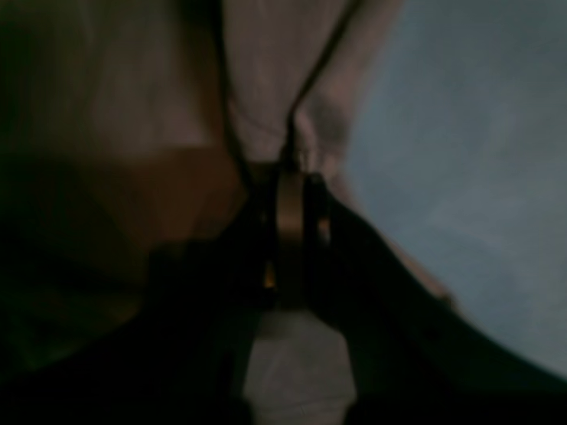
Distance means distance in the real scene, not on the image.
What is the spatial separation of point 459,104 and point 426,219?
41mm

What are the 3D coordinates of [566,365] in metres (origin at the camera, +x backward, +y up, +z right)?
(-0.130, -0.065, 0.121)

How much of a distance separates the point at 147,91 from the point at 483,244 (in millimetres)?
134

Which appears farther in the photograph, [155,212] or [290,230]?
[155,212]

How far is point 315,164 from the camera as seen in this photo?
10.5 cm

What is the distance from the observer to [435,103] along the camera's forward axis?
105mm

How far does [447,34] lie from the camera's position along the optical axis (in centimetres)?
9.8

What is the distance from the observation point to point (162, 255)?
131 millimetres

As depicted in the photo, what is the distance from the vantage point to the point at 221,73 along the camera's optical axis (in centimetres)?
10.1

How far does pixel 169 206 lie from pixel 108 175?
1.00 inches

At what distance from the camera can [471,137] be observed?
0.351 ft

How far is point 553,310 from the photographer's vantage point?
0.405 ft

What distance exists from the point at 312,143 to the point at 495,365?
0.245 ft

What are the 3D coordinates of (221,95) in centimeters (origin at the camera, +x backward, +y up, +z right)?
(-10.5, 3.8, -2.0)

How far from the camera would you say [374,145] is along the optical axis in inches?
4.43

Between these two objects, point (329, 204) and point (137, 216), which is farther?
point (137, 216)

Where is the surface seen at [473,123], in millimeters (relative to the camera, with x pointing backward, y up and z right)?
(-106, 30, 64)

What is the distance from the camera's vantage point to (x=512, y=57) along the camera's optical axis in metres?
0.098

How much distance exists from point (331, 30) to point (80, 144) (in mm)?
99

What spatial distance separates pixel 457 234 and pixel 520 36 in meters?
0.067
